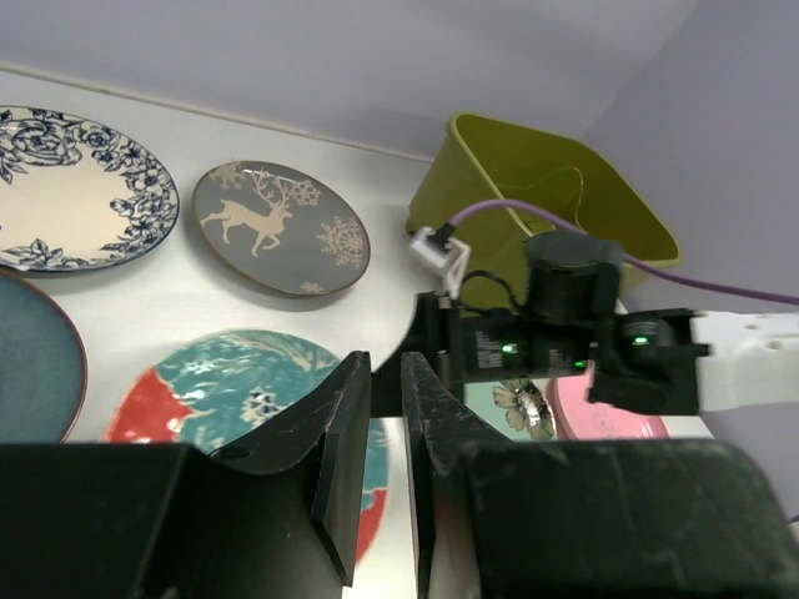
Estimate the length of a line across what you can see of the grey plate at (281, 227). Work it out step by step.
Physical span ≈ 20.9 cm
Edge pixels: (196, 186), (365, 270)
Span in pixels = √((365 - 196)² + (270 - 186)²) = 189 px
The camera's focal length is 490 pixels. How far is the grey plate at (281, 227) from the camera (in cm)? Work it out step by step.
Depth = focal length · physical span / span in pixels = 490 · 20.9 / 189 = 54.2 cm
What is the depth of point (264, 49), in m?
0.637
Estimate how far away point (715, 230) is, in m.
0.792
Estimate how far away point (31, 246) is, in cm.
41.4
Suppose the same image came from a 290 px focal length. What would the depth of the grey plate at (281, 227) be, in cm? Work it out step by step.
Depth = focal length · physical span / span in pixels = 290 · 20.9 / 189 = 32.1 cm
